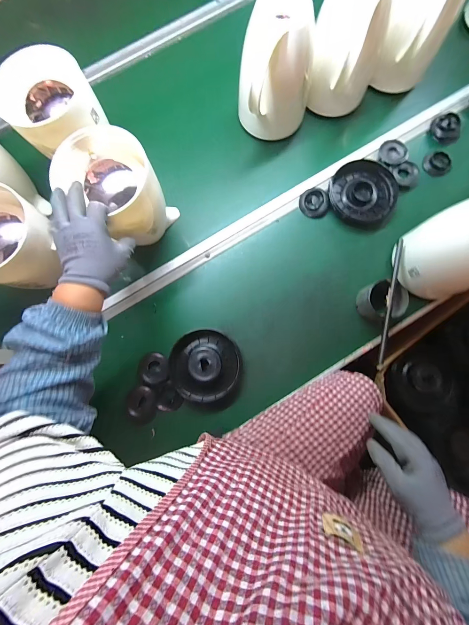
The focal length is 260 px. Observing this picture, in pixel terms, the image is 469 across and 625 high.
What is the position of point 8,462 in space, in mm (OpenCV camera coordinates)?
(-207, 138, 242)

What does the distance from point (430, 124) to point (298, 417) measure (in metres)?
0.699

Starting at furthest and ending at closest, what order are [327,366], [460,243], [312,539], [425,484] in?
[327,366], [460,243], [425,484], [312,539]

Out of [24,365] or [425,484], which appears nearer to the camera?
[24,365]

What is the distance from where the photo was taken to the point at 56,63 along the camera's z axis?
1.364ft

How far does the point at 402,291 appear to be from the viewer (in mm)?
505

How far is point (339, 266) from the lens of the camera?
1.810 ft

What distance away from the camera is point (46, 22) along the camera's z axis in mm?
673

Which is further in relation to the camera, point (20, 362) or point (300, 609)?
point (20, 362)

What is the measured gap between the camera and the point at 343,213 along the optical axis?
56.4cm

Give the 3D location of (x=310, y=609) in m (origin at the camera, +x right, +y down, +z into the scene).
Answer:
(0.049, 0.192, 0.170)

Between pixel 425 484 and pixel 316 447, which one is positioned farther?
pixel 316 447

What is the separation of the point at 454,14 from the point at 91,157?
708mm

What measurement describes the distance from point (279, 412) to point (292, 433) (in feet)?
0.142

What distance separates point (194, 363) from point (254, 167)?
0.468 metres

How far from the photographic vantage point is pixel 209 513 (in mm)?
231

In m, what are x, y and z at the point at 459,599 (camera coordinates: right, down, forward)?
(0.253, 0.323, 0.297)

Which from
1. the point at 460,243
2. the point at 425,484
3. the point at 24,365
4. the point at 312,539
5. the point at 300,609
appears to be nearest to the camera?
the point at 300,609

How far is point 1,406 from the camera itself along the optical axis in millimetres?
286

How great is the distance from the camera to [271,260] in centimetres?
55.6

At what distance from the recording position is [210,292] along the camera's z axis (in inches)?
21.88

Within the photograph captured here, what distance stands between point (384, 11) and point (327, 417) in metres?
0.690

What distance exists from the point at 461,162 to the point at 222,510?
816mm
